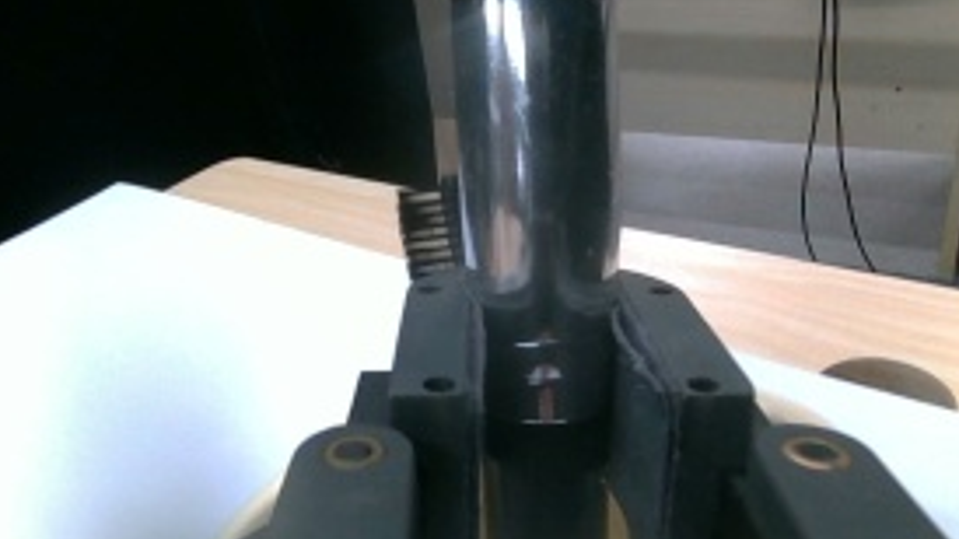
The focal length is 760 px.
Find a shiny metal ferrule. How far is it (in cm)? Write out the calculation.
Position in the image: (530, 33)
Endpoints: (462, 209), (612, 200)
Span in the image = sqrt((612 - 462)^2 + (209 - 200)^2) = 150 px
Physical span ≈ 1.7 cm
Depth = focal length * physical span / span in the image = 760 * 1.7 / 150 = 8.6 cm
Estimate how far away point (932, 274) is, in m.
1.348
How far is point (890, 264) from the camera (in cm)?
138.4
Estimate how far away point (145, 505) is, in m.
0.285
